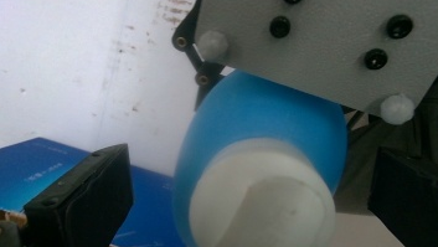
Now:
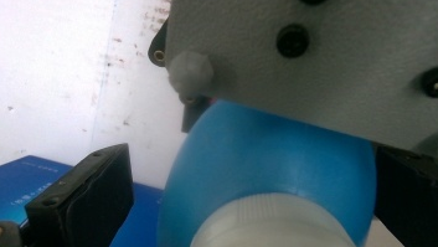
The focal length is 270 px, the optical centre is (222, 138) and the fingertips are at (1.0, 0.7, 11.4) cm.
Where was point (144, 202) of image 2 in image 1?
[152, 187]
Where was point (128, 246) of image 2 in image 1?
[136, 224]
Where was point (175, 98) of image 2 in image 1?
[186, 84]
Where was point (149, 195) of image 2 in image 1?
[156, 180]
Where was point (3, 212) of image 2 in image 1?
[17, 188]
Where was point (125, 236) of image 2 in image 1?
[134, 215]
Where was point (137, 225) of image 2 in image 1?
[144, 206]
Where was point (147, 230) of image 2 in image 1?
[154, 211]
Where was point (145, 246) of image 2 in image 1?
[153, 225]
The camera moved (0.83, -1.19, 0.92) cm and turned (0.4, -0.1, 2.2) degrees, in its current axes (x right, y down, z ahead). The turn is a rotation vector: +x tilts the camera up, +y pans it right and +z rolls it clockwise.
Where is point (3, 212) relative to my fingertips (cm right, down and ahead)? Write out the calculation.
Match in image 1: (17, 188)
Lens distortion: small
Corrected for the turn = (17, 188) rotated by (-0.4, 0.1, -2.2) degrees = (20, 198)
Disparity in x = 20 - 3 = 17 px
Pixels from centre = 20 - 222 = -202 px
Depth = (focal length * move right - pixels from centre * move ahead) / disparity = (270 * 0.83 - (-202) * 0.92) / 17 = (224.1 - (-185.84)) / 17 = 409.94 / 17 = 24.1 cm
Right of the camera: about -19.8 cm
Down from the camera: about 6.7 cm
Offset = (right, down, depth) - fingertips = (-19.8, 6.7, 24.1) - (1.0, 0.7, 11.4) = (-20.8, 6.0, 12.7) cm
Between the fingers? no
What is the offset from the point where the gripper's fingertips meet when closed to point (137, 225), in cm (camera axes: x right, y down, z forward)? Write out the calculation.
Match in image 1: (144, 206)
Lens distortion: small
Corrected for the turn = (144, 206) rotated by (-0.4, 0.1, -2.2) degrees = (147, 211)
Disparity in y = 211 - 225 = -14 px
Pixels from centre = 211 - 138 = 73 px
Depth = (focal length * move down - pixels from centre * move ahead) / disparity = (270 * (-1.19) - 73 * 0.92) / (-14) = (-321.3 - 67.16) / (-14) = -388.46 / (-14) = 27.7 cm
Right of the camera = (x - centre x) * depth / focal length = (137 - 222) * 27.7 / 270 = -8.7 cm
Down from the camera = (y - centre y) * depth / focal length = (225 - 138) * 27.7 / 270 = 8.9 cm
Offset = (right, down, depth) - fingertips = (-8.7, 8.9, 27.7) - (1.0, 0.7, 11.4) = (-9.7, 8.2, 16.3) cm
Between the fingers? no
